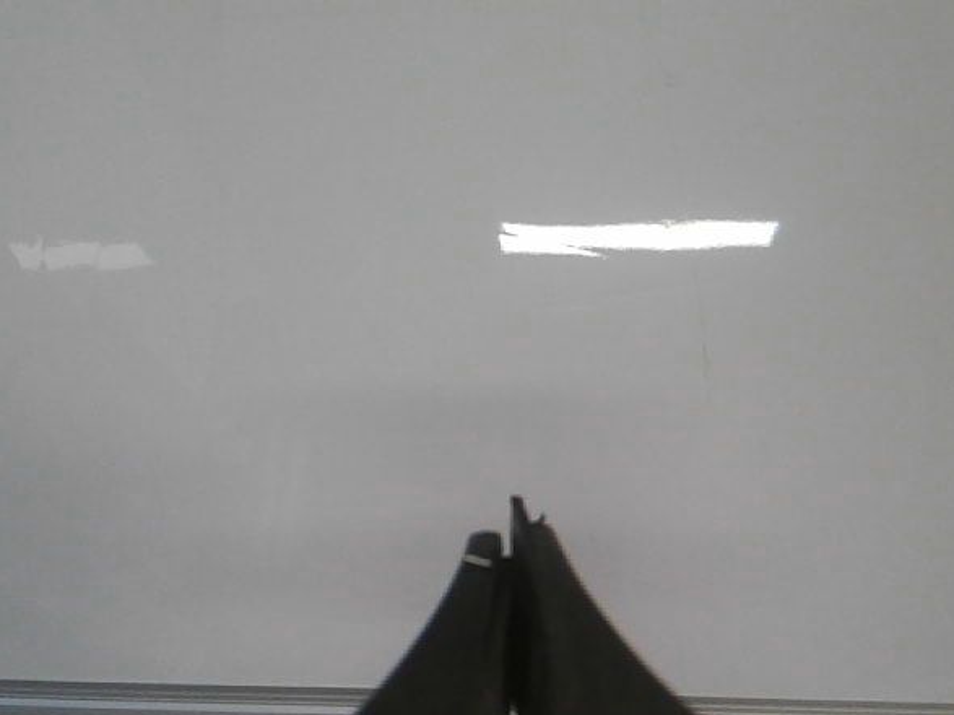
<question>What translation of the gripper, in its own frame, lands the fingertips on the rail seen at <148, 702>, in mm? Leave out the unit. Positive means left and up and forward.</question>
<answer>+169, -207, +201</answer>
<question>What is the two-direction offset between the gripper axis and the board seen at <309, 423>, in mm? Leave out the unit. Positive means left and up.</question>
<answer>+91, -79</answer>
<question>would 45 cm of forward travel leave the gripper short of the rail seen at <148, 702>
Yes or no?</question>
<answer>No.</answer>
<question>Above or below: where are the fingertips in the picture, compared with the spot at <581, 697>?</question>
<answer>Above.</answer>
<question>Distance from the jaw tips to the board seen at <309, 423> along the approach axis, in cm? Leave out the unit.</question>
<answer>23.4</answer>
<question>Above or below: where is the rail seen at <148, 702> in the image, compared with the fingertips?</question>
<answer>Below.</answer>
